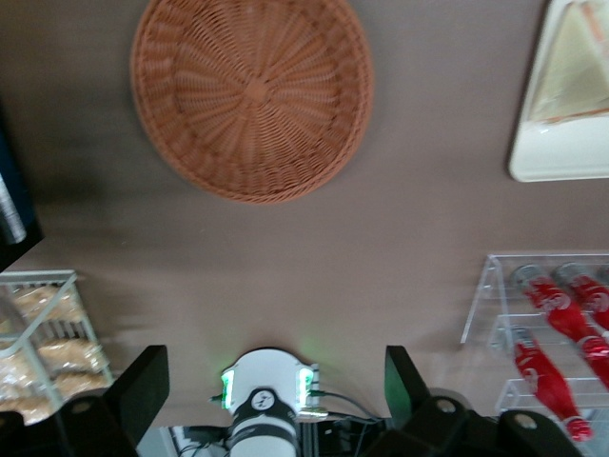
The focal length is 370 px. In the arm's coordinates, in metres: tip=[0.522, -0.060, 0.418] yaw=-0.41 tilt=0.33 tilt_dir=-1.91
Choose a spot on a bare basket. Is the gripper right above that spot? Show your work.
Bare basket: pixel (252, 94)
Where the gripper would land: (289, 132)
Offset right in the image ≈ -0.048 m
Offset up in the image ≈ 0.052 m
Image right, in the arm's axes = (cos(yaw), sin(yaw)) = (cos(-0.41), sin(-0.41)) = (0.917, -0.399)
Image up, in the arm's axes = (-sin(yaw), cos(yaw)) = (0.399, 0.917)
Move = offset right × image right + offset up × image up = -0.048 × (0.917, -0.399) + 0.052 × (0.399, 0.917) = (-0.023, 0.067) m
Goal = tip + move = (0.522, -0.060) + (-0.023, 0.067) = (0.499, 0.007) m
Length of the move = √((-0.023)² + 0.067²) = 0.071 m
Lined up (within 0.02 m)? 0.071 ≥ 0.02, so no
